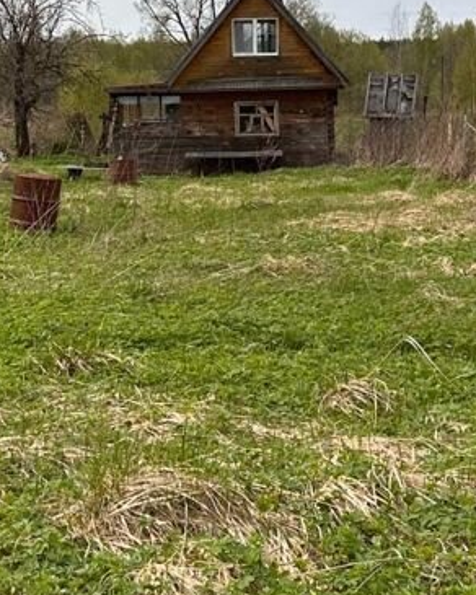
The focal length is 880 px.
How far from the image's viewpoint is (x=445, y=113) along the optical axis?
1914 cm

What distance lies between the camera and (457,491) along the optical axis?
3945mm

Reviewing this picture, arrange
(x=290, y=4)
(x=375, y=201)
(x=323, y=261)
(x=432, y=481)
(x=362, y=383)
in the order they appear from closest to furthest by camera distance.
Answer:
1. (x=432, y=481)
2. (x=362, y=383)
3. (x=323, y=261)
4. (x=375, y=201)
5. (x=290, y=4)

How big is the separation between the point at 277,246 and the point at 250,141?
1638 cm

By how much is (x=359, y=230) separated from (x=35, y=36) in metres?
18.3

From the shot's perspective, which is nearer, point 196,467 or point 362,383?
point 196,467

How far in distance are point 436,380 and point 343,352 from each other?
2.28 ft

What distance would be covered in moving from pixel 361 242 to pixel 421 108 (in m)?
22.9

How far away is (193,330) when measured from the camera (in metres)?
6.34

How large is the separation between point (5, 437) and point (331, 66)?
75.7ft

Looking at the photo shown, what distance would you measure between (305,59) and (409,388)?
2219 centimetres

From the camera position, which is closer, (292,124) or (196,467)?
(196,467)

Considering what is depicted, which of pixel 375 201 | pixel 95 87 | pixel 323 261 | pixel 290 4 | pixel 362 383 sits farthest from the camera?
pixel 290 4

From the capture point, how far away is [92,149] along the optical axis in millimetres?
28853

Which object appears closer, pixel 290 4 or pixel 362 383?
pixel 362 383

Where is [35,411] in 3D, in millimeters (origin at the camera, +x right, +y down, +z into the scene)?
(-1092, 602, 4754)

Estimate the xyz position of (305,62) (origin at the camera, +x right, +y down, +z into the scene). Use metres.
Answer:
(2.02, -7.03, 26.12)

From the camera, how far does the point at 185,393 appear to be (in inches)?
204

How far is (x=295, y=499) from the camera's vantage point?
3.82m

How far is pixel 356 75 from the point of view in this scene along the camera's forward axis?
54413 millimetres

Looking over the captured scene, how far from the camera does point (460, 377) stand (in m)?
5.59

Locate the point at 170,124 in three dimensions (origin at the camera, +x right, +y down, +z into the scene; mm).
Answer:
(-1966, -5058, 25331)

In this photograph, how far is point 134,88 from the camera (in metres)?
25.0
